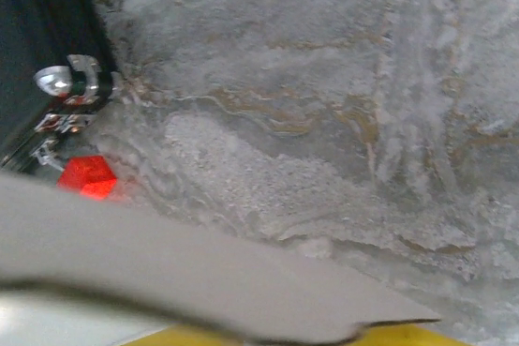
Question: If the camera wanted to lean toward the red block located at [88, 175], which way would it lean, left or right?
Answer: left

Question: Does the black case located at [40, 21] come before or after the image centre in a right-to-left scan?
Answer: after

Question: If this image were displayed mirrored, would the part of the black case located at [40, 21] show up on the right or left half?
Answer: right

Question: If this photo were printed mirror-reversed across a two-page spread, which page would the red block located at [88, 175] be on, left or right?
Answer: right

